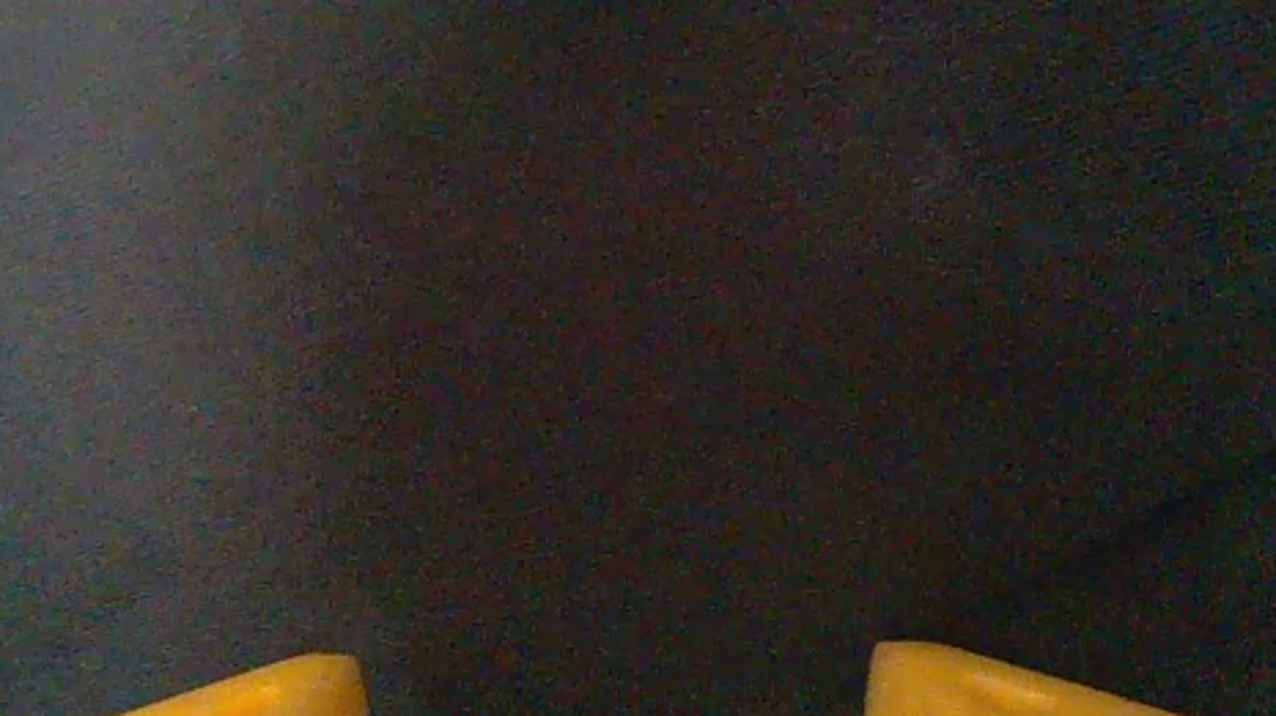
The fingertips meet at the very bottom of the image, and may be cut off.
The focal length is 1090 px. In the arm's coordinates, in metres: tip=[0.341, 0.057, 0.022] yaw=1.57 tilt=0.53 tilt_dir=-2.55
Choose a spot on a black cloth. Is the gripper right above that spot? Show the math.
Black cloth: at (585, 185)
Where the gripper would land: (636, 679)
Offset right in the image ≈ -0.004 m
Offset up in the image ≈ 0.045 m
Image right, in the arm's axes = (cos(yaw), sin(yaw)) = (cos(1.57), sin(1.57)) = (0.001, 1.000)
Image up, in the arm's axes = (-sin(yaw), cos(yaw)) = (-1.000, 0.001)
Move = offset right * image right + offset up * image up = -0.004 * (0.001, 1.000) + 0.045 * (-1.000, 0.001) = (-0.045, -0.004) m
New position = tip + move = (0.341, 0.057) + (-0.045, -0.004) = (0.296, 0.053) m
Distance to move = sqrt((-0.045)^2 + (-0.004)^2) = 0.045 m
Lined up (within 0.02 m)? 0.045 >= 0.02, so no
